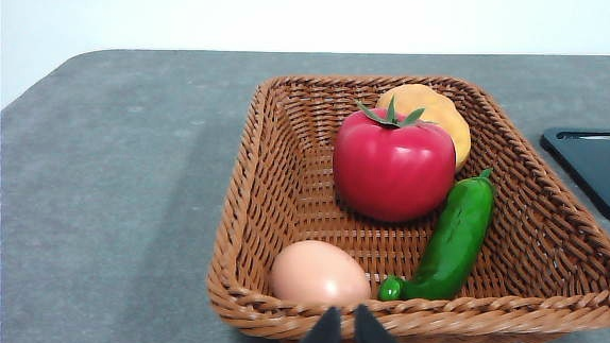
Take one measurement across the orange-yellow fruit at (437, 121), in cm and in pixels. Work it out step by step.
Actual size ≈ 7.6 cm
Endpoints: (393, 88), (470, 147)
Size in pixels = √((470 - 393)² + (147 - 88)²) = 97 px
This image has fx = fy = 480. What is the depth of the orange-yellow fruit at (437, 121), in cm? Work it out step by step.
Depth = focal length · actual size / size in pixels = 480 · 7.6 / 97 = 37.6 cm
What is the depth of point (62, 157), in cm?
42.6
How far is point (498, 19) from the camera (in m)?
0.69
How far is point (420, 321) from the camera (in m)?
0.20
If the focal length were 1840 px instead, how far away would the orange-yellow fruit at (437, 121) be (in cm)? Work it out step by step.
Depth = focal length · actual size / size in pixels = 1840 · 7.6 / 97 = 144.2 cm
